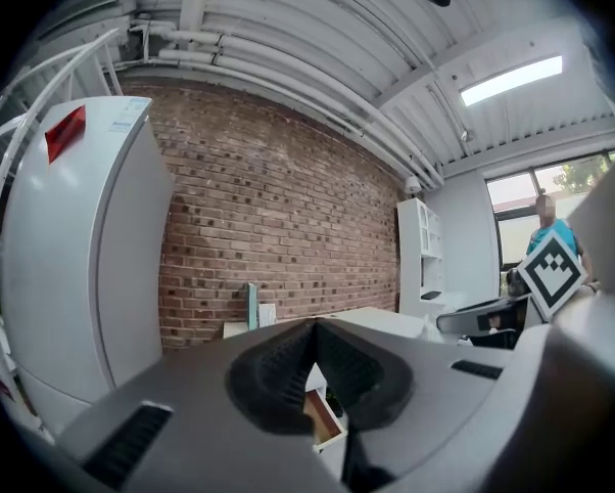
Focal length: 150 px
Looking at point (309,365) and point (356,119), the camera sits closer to point (309,365).
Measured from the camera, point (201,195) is 76.7 centimeters away.
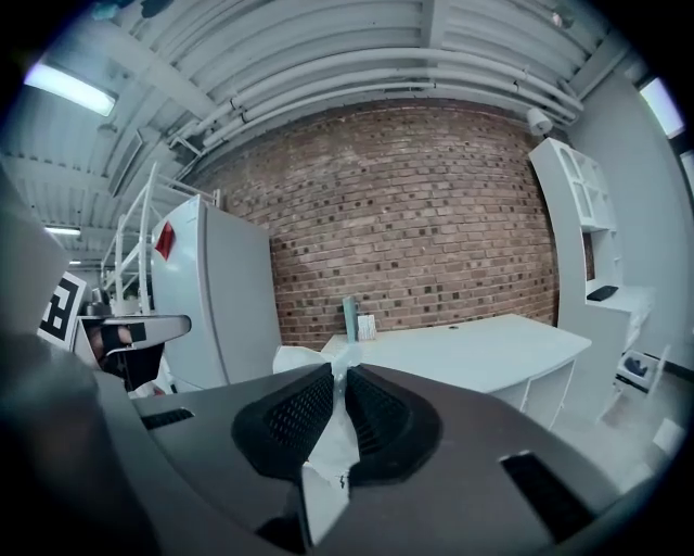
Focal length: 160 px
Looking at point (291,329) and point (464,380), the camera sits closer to point (464,380).
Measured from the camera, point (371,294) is 97.0 centimeters away.
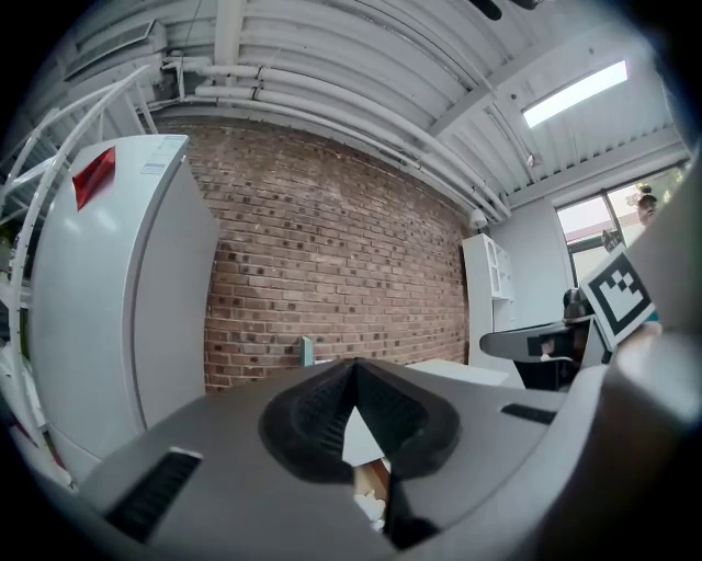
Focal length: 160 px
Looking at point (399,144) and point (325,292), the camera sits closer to point (325,292).
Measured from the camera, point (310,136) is 103.4 centimeters away.
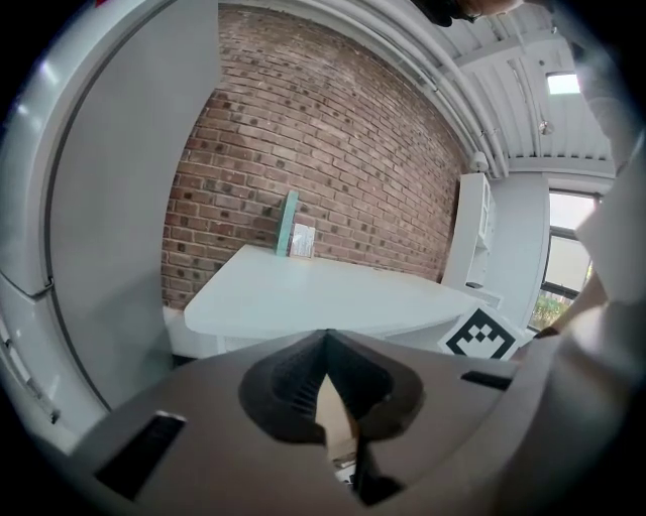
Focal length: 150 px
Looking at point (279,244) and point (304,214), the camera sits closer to point (279,244).
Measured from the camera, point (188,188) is 48.5 centimeters away.
